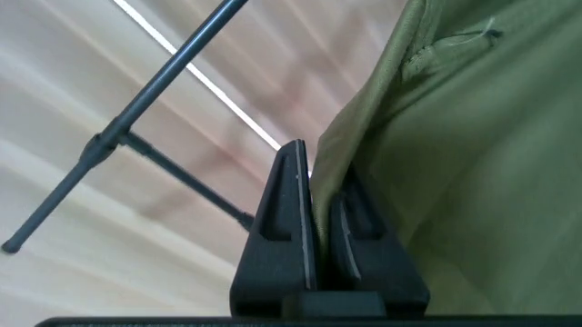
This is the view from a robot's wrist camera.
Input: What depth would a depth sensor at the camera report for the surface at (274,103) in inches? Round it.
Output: approx. 30 in
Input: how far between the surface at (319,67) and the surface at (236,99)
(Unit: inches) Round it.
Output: approx. 9 in
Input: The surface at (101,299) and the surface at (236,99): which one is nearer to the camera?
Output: the surface at (236,99)
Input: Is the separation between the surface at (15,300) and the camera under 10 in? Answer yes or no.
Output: no
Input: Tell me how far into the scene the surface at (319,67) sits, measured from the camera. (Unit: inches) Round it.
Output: approx. 30 in
